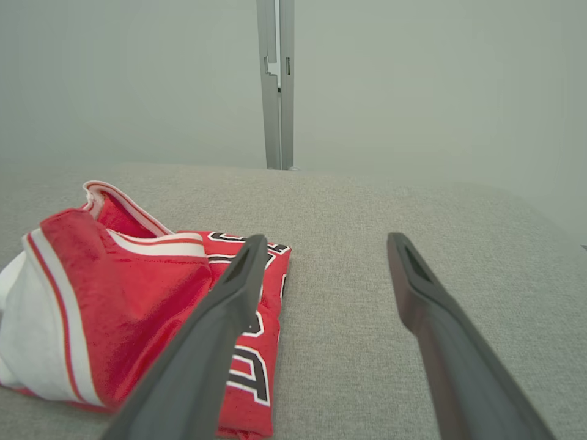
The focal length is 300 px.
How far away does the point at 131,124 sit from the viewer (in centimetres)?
73.2

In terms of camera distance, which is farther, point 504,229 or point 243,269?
point 504,229

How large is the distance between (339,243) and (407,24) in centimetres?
49.4

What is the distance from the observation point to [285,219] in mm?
355

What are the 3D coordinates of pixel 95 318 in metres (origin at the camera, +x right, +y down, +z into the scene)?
(-0.105, 0.053, 0.165)

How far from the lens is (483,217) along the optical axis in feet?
1.231

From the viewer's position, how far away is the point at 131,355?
17.1 centimetres

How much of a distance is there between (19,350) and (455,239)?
0.376 m

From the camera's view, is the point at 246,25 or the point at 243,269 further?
the point at 246,25

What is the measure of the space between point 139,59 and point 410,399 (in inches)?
29.99

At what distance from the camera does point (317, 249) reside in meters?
0.313

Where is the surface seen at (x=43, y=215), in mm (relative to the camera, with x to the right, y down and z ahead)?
(-288, -5, 359)

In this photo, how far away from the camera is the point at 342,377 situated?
20.9 centimetres

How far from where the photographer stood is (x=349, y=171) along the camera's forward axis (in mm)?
746

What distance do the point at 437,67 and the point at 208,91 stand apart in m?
0.490

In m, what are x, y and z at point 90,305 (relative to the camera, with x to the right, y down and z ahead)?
(-0.108, 0.046, 0.165)

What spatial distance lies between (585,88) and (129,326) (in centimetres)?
88.9

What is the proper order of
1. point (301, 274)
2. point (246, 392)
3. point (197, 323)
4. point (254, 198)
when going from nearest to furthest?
1. point (197, 323)
2. point (246, 392)
3. point (301, 274)
4. point (254, 198)

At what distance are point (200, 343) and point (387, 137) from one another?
69.7 centimetres

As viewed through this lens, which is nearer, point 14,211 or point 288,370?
point 288,370

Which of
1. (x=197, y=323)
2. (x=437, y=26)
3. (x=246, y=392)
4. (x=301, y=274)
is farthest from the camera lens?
(x=437, y=26)

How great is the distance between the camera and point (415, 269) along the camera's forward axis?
8.9 cm

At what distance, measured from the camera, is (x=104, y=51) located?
643 millimetres
